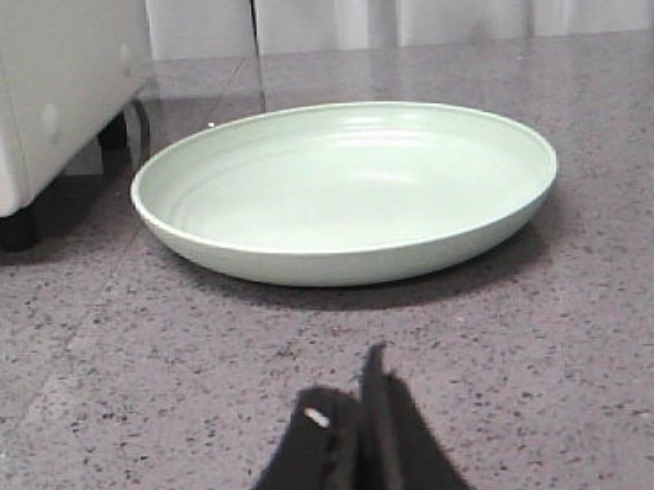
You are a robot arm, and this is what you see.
nearest pick (point (x=501, y=173), point (x=182, y=467)) ... Point (x=182, y=467).
more distant of point (x=154, y=22) / point (x=296, y=91) ... Point (x=154, y=22).
point (x=300, y=480) depth value ... 8.9 centimeters.
